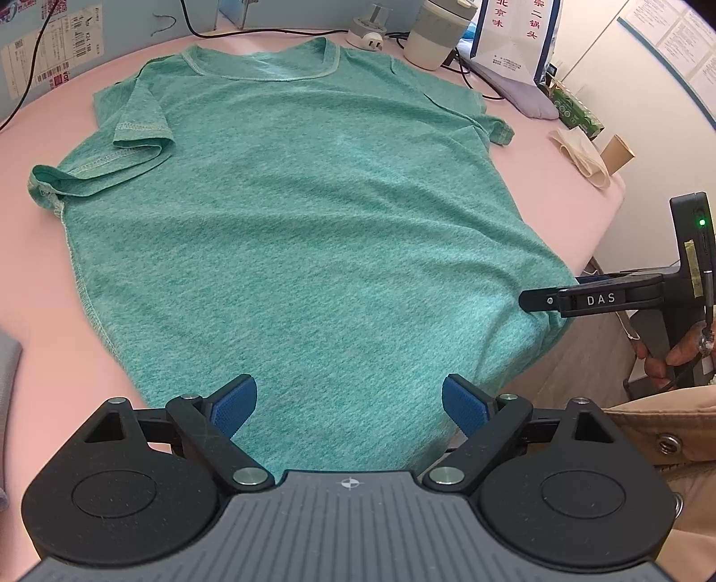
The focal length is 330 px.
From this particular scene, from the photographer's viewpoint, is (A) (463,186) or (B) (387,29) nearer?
(A) (463,186)

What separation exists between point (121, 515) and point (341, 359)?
16.1 cm

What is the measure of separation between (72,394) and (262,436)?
0.117m

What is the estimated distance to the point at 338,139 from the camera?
0.287m

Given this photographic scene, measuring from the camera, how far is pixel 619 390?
132.3cm

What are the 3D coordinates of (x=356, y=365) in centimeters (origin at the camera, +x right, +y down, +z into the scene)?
(0.5, 4.0, 19.7)

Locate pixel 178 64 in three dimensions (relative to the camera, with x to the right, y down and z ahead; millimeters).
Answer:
(-185, -257, 264)

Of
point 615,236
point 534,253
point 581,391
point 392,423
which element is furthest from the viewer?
point 615,236

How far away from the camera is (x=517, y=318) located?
25.5 centimetres

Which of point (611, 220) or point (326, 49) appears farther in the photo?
point (611, 220)

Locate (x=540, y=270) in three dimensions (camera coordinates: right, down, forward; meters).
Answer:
(0.185, -0.028, 0.282)

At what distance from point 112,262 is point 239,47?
345mm

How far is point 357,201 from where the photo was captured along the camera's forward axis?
25.2 cm

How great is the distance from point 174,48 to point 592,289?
51.7cm

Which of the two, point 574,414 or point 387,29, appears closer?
point 574,414

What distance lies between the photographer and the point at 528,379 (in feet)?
3.841

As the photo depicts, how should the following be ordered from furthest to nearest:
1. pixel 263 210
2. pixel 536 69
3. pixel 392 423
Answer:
pixel 536 69, pixel 263 210, pixel 392 423

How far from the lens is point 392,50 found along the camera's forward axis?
1.487ft

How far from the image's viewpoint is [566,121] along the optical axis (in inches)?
24.48

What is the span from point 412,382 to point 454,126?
0.336 meters

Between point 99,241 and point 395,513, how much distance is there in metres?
0.227

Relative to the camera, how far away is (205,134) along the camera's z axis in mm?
242

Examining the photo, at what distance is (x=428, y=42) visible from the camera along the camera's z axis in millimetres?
400
